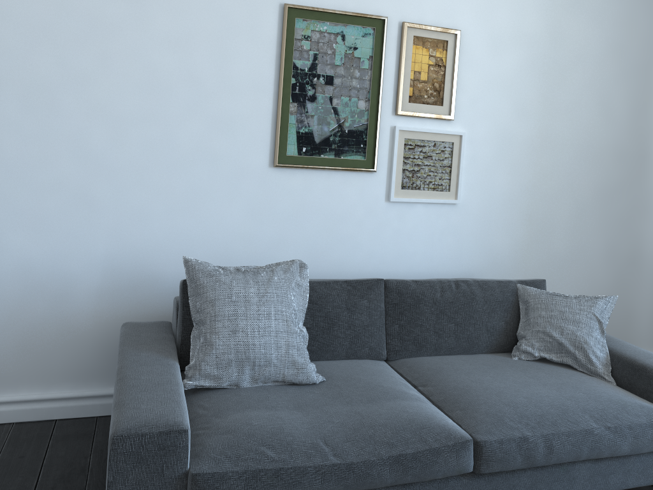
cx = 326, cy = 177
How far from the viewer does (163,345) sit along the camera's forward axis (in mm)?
2251

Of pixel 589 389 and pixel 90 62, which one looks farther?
pixel 90 62

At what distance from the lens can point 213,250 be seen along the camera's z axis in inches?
109

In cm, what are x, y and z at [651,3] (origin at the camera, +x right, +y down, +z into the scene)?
(204, -110, 353)

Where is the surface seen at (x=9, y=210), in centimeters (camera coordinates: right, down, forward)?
(-140, 14, 247)

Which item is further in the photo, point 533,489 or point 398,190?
point 398,190

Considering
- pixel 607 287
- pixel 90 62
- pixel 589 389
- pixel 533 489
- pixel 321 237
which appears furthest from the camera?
pixel 607 287

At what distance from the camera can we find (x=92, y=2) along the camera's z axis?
2.53 meters

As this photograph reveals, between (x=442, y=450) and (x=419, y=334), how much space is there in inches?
31.8

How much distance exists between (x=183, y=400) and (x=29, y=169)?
1.33 m

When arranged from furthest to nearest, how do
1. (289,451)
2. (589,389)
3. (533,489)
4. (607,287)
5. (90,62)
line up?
1. (607,287)
2. (90,62)
3. (589,389)
4. (533,489)
5. (289,451)

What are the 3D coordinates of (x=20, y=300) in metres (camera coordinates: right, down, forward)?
(-1.37, 0.55, 2.51)

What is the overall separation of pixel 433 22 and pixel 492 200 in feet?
3.51

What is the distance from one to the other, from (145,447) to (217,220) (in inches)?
51.2

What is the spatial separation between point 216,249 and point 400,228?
999 mm

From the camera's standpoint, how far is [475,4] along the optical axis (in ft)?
10.3

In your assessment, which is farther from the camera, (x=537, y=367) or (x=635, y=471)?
(x=537, y=367)

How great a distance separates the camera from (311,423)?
1916mm

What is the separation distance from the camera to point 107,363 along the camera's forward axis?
8.68ft

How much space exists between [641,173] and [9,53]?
3617mm

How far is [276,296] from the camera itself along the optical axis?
2.25m

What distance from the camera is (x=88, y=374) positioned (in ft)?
8.60

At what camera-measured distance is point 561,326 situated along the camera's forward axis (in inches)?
104
